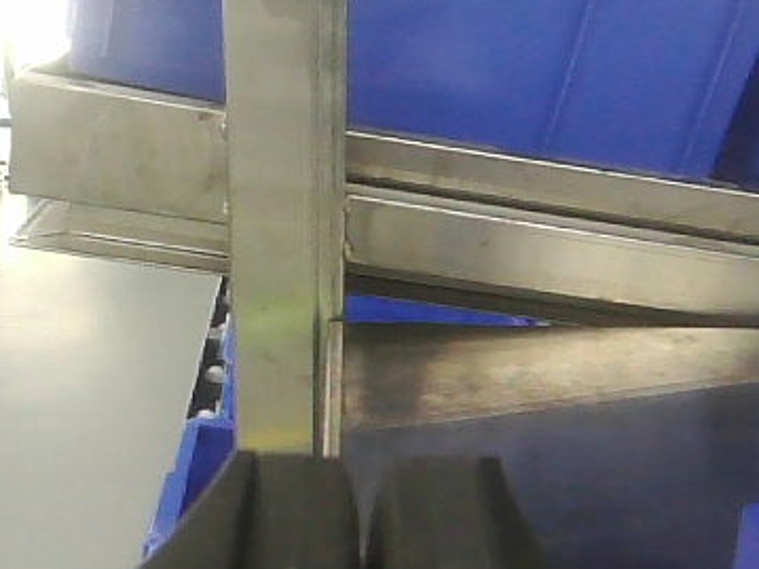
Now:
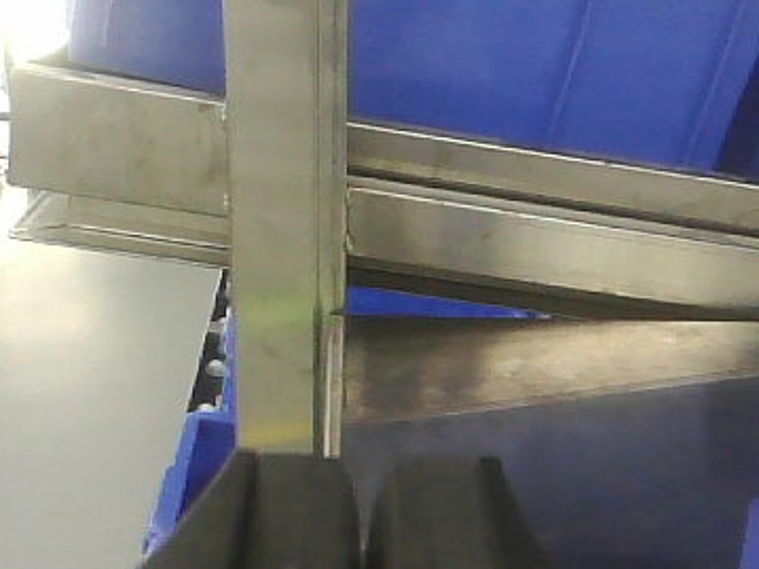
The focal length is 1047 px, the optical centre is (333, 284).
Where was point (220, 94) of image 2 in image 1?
[221, 102]
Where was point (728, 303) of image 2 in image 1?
[725, 310]
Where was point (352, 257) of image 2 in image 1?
[350, 263]
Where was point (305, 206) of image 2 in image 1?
[304, 213]
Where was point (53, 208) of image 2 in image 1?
[54, 216]
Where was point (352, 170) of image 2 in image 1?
[350, 178]
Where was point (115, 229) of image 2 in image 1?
[115, 237]
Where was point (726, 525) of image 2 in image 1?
[721, 530]
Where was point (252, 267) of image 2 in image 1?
[251, 274]
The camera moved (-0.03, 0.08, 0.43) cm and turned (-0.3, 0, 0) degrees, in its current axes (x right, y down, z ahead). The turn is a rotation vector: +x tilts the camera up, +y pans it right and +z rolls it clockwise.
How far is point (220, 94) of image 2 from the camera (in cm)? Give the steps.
In image 1: (221, 102)
Lens distortion: small
With the camera's turn undone = (221, 102) rotated by (0.3, 0, 0) degrees = (221, 96)
Shift in y = 96 - 94 = 2 px, too small to triangulate
Depth by eye ≈ 61.2 cm
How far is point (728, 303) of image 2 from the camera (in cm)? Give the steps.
In image 1: (725, 310)
Lens distortion: small
With the camera's turn undone = (725, 310) rotated by (0.3, 0, 0) degrees = (725, 305)
Shift in x = 725 - 728 = -3 px, too small to triangulate
Depth by eye ≈ 60.5 cm
